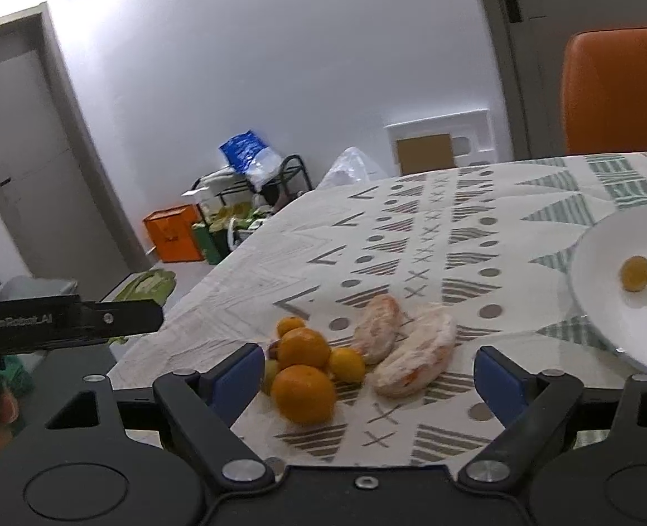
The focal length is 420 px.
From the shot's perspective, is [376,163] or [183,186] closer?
[376,163]

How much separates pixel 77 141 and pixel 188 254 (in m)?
1.079

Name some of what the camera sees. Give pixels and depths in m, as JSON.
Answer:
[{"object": "yellow fruit", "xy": [636, 272], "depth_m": 0.234}]

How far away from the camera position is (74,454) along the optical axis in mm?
56

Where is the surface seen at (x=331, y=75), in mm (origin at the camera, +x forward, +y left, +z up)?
(1736, -22, 840)

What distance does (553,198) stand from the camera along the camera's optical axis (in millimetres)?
395

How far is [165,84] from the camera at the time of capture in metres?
2.108

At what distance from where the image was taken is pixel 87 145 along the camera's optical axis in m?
2.304

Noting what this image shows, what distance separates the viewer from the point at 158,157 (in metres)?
2.424

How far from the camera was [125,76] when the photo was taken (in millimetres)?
2187

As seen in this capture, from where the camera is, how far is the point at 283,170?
1.921 metres

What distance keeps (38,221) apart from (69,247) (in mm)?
288

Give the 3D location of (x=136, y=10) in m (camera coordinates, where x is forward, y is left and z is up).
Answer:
(1.906, 1.125, 1.429)

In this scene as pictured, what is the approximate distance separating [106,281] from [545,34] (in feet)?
9.410

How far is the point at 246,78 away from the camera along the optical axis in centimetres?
190.6

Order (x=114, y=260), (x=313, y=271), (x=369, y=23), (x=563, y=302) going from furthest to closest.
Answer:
(x=114, y=260)
(x=369, y=23)
(x=313, y=271)
(x=563, y=302)

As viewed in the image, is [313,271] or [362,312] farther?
[313,271]

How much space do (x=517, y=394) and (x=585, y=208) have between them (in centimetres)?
35.0
